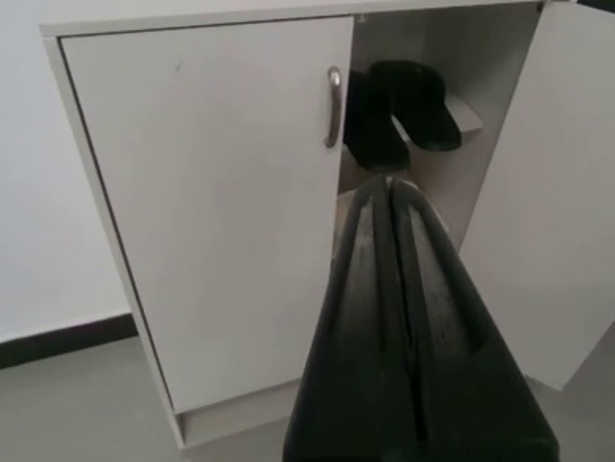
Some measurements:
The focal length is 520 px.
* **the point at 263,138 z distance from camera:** 46.5 centimeters
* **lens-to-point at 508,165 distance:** 60.4 centimeters
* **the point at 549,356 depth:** 75.3 centimeters
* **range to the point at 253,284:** 60.3 centimeters
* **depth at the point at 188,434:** 84.8 centimeters
